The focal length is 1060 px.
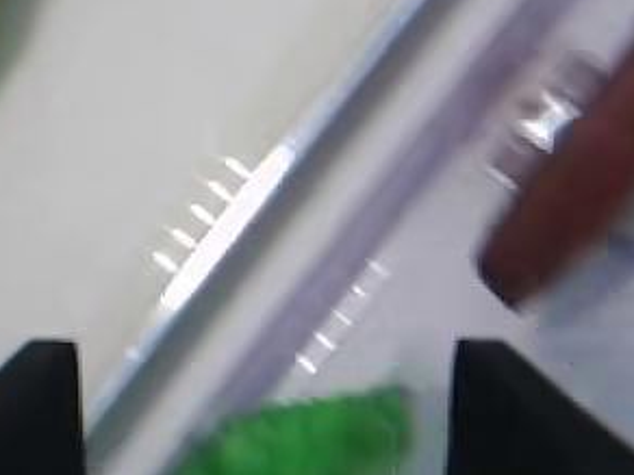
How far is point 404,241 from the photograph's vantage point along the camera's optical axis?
26.5 cm

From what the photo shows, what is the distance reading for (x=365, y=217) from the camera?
0.872 feet

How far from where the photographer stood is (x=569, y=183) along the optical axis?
0.172 metres

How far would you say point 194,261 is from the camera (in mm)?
267

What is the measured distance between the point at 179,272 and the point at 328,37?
7.1cm

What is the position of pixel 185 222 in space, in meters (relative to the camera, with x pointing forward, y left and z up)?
(0.268, 0.033, 0.004)

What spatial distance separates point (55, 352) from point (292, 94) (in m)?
0.163

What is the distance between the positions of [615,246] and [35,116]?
149mm

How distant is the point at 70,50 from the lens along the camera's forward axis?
27.3 cm

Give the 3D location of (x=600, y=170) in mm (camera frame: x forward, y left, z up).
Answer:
(169, -45, 11)

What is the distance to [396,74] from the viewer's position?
0.872ft

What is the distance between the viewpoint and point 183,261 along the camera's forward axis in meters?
0.267

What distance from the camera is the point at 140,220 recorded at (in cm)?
26.9

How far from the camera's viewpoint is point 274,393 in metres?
0.265

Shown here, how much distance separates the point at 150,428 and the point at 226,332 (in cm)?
3.1

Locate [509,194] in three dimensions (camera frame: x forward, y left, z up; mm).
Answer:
(263, -47, 11)
